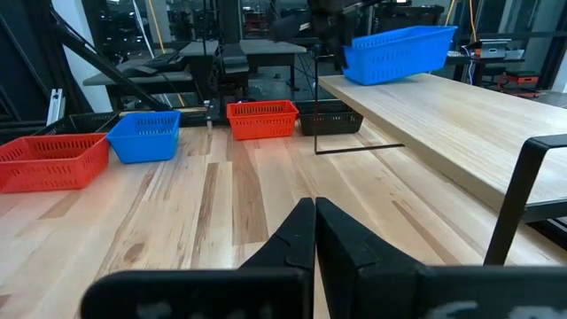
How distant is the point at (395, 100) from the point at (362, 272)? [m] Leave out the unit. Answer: 0.326
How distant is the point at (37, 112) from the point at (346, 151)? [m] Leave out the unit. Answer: 2.937
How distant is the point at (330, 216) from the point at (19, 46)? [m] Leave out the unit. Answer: 3.198
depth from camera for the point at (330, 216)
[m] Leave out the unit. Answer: 0.087
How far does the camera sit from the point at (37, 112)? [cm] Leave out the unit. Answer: 242.2
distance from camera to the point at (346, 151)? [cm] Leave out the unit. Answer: 58.2
